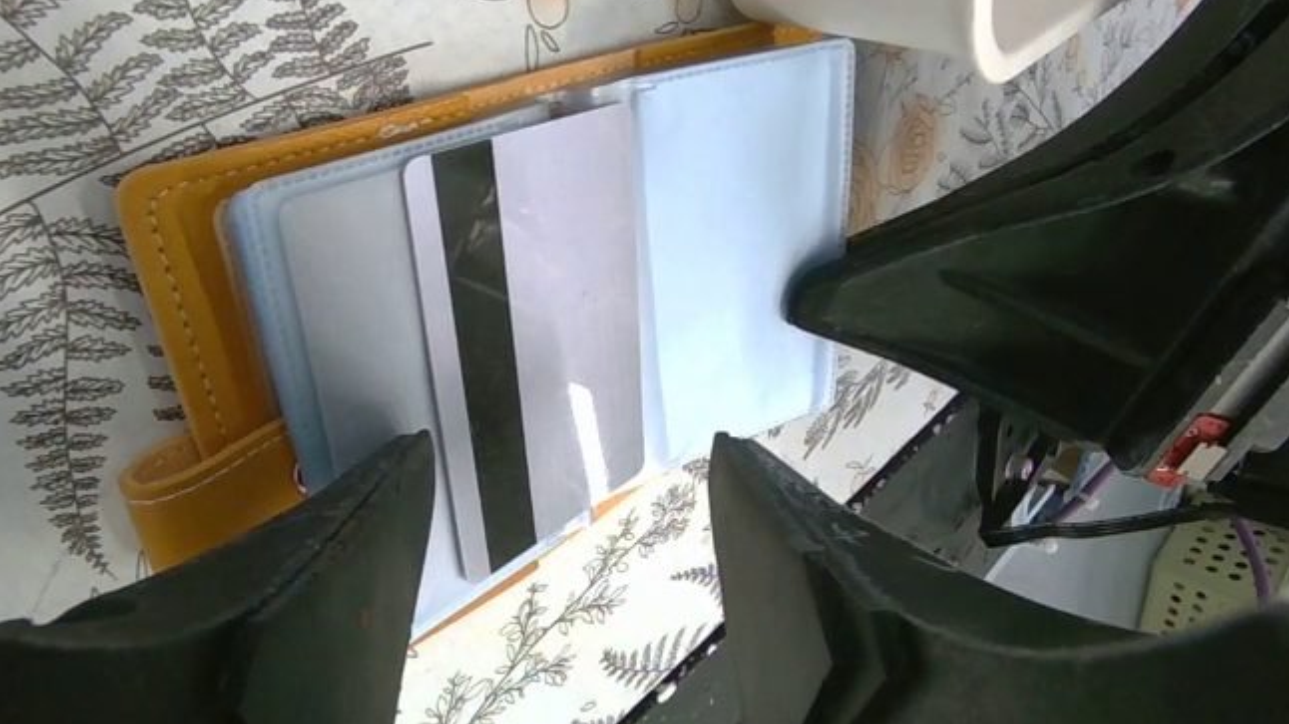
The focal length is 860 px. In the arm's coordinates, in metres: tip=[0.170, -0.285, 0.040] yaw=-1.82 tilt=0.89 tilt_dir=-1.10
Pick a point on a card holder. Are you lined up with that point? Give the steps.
Card holder: at (210, 481)
Where the gripper would land, going straight down: (507, 425)
Offset right in the picture: about -0.054 m
Offset up in the picture: about 0.007 m (as if seen from straight overhead; perspective puts the point's pixel below the landing spot)
Picture right, in the arm's axes = (cos(yaw), sin(yaw)) = (cos(-1.82), sin(-1.82)) = (-0.247, -0.969)
Picture up, in the arm's axes = (-sin(yaw), cos(yaw)) = (0.969, -0.247)
Move = offset right * picture right + offset up * picture up = -0.054 * (-0.247, -0.969) + 0.007 * (0.969, -0.247) = (0.020, 0.051) m
Target = tip + move = (0.170, -0.285) + (0.020, 0.051) = (0.190, -0.234) m
Distance to move = sqrt(0.020^2 + 0.051^2) = 0.055 m
Lined up (within 0.02 m)? 0.055 >= 0.02, so no
